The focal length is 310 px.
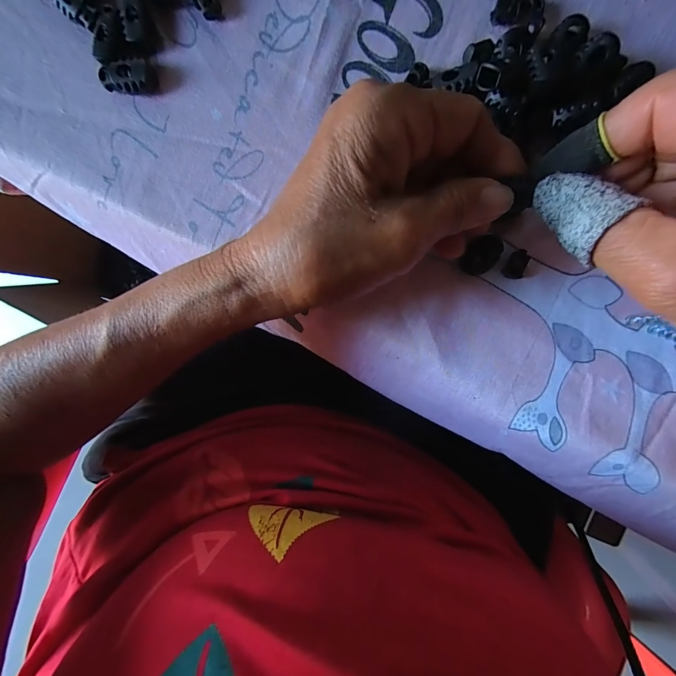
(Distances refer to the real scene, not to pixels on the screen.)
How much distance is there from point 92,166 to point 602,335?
0.308 meters

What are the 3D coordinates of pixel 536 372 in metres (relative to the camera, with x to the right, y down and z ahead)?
(0.114, 0.020, 0.181)

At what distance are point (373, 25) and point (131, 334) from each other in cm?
20.1

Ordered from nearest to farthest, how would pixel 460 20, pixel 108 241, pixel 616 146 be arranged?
pixel 616 146, pixel 460 20, pixel 108 241

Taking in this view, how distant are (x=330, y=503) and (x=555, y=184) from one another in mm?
186

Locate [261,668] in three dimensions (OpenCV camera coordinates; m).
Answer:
(-0.026, 0.112, 0.106)

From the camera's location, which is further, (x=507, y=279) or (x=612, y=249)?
(x=507, y=279)

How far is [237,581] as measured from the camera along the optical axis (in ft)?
0.421

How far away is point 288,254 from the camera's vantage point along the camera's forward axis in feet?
0.373

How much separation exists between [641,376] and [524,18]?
7.84 inches

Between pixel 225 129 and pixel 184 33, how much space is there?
2.18 inches

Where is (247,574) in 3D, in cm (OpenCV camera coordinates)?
(-3.8, 9.8, 13.0)

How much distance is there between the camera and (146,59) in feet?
0.567

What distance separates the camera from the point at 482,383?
18.3cm

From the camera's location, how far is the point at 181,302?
126 mm

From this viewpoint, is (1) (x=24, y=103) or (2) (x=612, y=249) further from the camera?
(1) (x=24, y=103)

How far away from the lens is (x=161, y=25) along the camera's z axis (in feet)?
0.567

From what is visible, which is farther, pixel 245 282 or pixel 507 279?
pixel 507 279

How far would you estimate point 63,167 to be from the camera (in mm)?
185

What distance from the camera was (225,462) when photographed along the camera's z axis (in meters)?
0.196

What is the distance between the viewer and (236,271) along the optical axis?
0.397ft

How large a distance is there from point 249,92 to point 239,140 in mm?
26

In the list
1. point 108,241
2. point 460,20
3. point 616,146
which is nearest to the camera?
point 616,146
